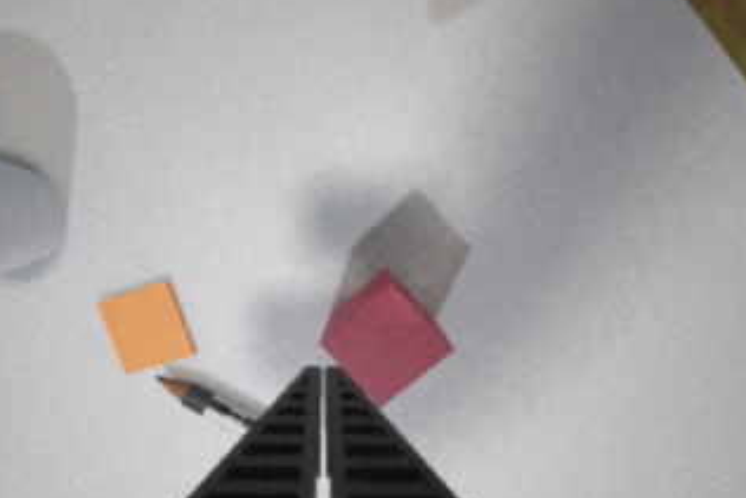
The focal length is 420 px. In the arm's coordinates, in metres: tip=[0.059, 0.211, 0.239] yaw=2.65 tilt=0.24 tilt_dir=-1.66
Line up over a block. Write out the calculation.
Block: pixel (383, 338)
Going straight down, the gripper lands at: (349, 277)
Error right in the image ≈ 0.020 m
Error up in the image ≈ -0.021 m
Image right, in the arm's axes = (cos(yaw), sin(yaw)) = (cos(2.65), sin(2.65)) = (-0.882, 0.472)
Image up, in the arm's axes = (-sin(yaw), cos(yaw)) = (-0.472, -0.882)
Move = error right · image right + error up · image up = 0.020 · (-0.882, 0.472) + (-0.021) · (-0.472, -0.882) = (-0.008, 0.028) m
Goal = tip + move = (0.059, 0.211) + (-0.008, 0.028) = (0.051, 0.239) m
Length of the move = √((-0.008)² + 0.028²) = 0.029 m
Lined up before moving (within 0.02 m)? 0.029 ≥ 0.02, so no
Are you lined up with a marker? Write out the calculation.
Marker: pixel (208, 404)
Going straight down, the gripper lands at: (349, 277)
Error right in the image ≈ -0.091 m
Error up in the image ≈ -0.084 m
Image right, in the arm's axes = (cos(yaw), sin(yaw)) = (cos(2.65), sin(2.65)) = (-0.882, 0.472)
Image up, in the arm's axes = (-sin(yaw), cos(yaw)) = (-0.472, -0.882)
Move = error right · image right + error up · image up = -0.091 · (-0.882, 0.472) + (-0.084) · (-0.472, -0.882) = (0.120, 0.031) m
Goal = tip + move = (0.059, 0.211) + (0.120, 0.031) = (0.179, 0.242) m
Length of the move = √(0.120² + 0.031²) = 0.124 m
Lined up (within 0.02 m)? 0.124 ≥ 0.02, so no
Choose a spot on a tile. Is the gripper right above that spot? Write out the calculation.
Tile: pixel (147, 326)
Going straight down, the gripper lands at: (349, 277)
Error right in the image ≈ -0.135 m
Error up in the image ≈ -0.035 m
Image right, in the arm's axes = (cos(yaw), sin(yaw)) = (cos(2.65), sin(2.65)) = (-0.882, 0.472)
Image up, in the arm's axes = (-sin(yaw), cos(yaw)) = (-0.472, -0.882)
Move = error right · image right + error up · image up = -0.135 · (-0.882, 0.472) + (-0.035) · (-0.472, -0.882) = (0.136, -0.033) m
Goal = tip + move = (0.059, 0.211) + (0.136, -0.033) = (0.195, 0.178) m
Length of the move = √(0.136² + (-0.033)²) = 0.140 m
Lined up (within 0.02 m)? 0.140 ≥ 0.02, so no
